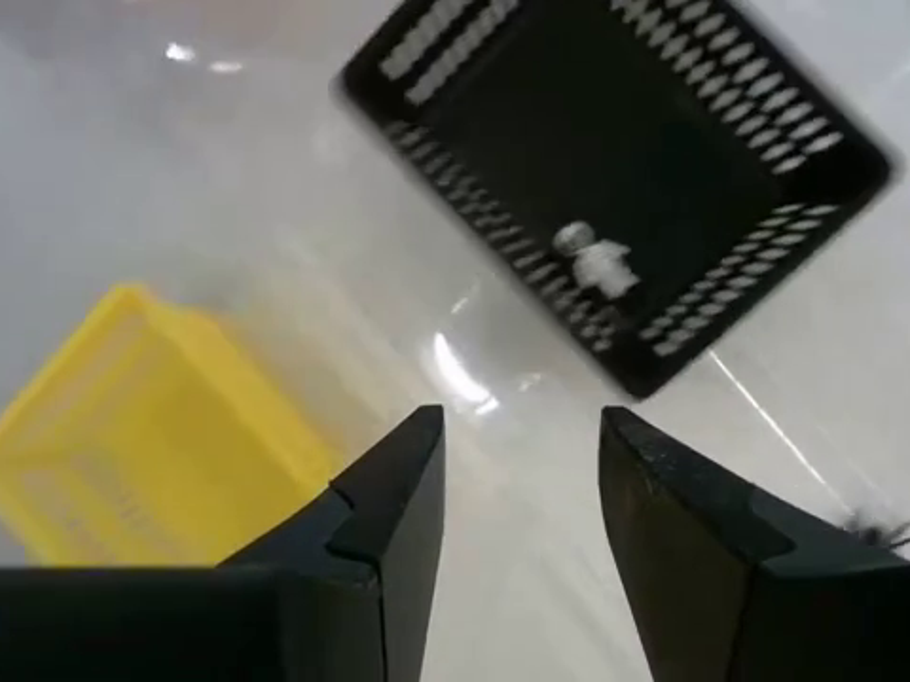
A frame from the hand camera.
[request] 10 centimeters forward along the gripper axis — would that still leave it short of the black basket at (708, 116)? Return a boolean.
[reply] true
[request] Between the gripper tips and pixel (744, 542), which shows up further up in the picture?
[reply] the gripper tips
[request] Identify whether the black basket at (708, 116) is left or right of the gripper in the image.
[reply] right
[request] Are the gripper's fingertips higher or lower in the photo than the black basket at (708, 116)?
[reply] lower
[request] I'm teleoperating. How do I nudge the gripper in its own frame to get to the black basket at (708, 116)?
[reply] 8.1 centimeters to the right, 5.3 centimeters up, 16.2 centimeters forward
